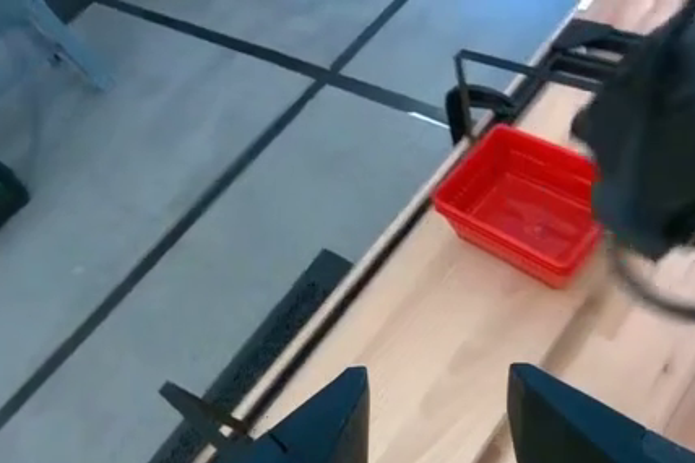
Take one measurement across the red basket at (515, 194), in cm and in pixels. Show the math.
Actual size ~ 12.3 cm
Opposite edges: (496, 254), (554, 145)
Apparent size = sqrt((554 - 496)**2 + (254 - 145)**2) = 123 px
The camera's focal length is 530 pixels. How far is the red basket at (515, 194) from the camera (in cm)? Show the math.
Depth = focal length * actual size / apparent size = 530 * 12.3 / 123 = 53.0 cm
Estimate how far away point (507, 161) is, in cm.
56.0
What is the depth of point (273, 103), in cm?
225.7
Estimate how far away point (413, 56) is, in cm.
215.9
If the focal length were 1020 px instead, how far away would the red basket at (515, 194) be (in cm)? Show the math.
Depth = focal length * actual size / apparent size = 1020 * 12.3 / 123 = 102.0 cm
